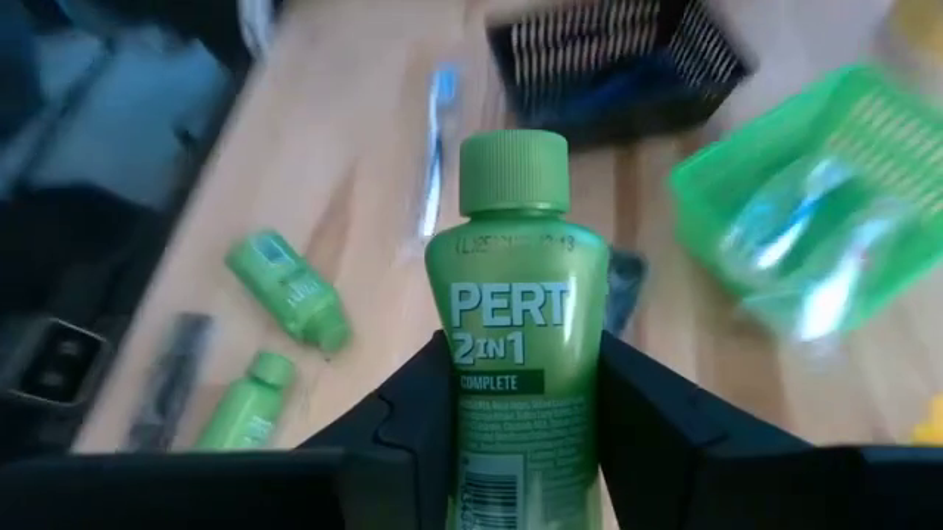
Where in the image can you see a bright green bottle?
(514, 295)
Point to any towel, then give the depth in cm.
No towel in view, so I can't say.
